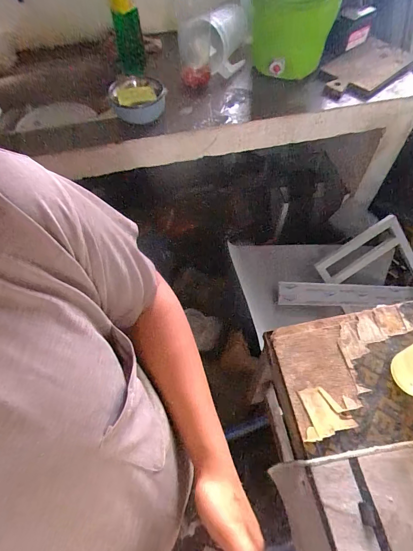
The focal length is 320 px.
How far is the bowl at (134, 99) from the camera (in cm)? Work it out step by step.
Edges: (108, 98), (166, 98)
Physical span ≈ 15.3 cm
Apparent span = 166 - 108 = 58 px
Depth = focal length × physical span / apparent span = 320 × 15.3 / 58 = 84.4 cm
